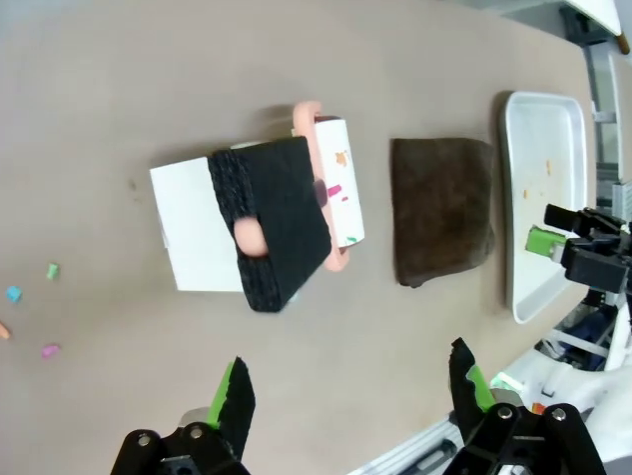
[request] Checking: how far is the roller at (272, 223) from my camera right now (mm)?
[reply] approximately 173 mm
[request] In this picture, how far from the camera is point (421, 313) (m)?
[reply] approximately 0.436 m
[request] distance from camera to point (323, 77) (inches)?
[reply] approximately 12.8 in
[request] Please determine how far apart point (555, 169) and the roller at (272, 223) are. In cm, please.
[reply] approximately 61.0 cm
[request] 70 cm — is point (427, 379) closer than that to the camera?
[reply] yep
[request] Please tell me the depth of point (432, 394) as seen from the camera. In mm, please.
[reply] approximately 484 mm
